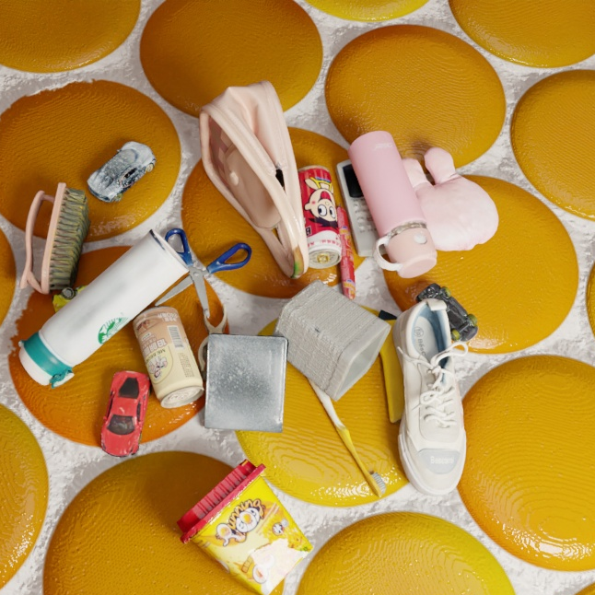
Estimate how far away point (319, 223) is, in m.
1.11
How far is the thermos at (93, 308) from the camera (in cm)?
101.7
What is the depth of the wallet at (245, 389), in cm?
102.4
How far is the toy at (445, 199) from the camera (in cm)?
116.5
